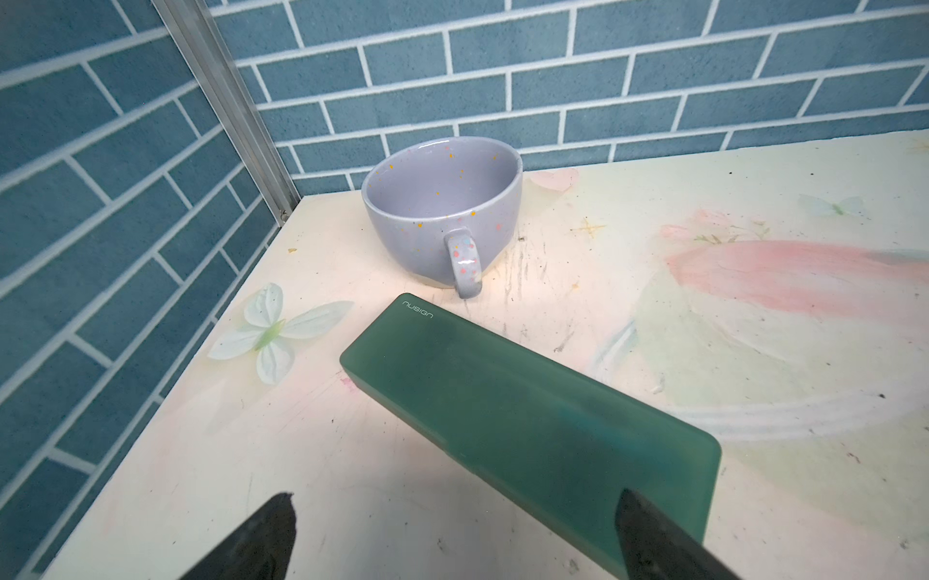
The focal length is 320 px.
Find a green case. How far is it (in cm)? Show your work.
Pixel: (562, 442)
Endpoints: (343, 353), (705, 525)
Size in pixels = √((705 − 343)² + (525 − 353)²) = 401 px
Actual size ≈ 20.8 cm
Distance from the camera = focal length × actual size / size in pixels = 320 × 20.8 / 401 = 16.6 cm
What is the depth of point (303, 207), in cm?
40.4
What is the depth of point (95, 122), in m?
0.263
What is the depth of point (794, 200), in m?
0.279
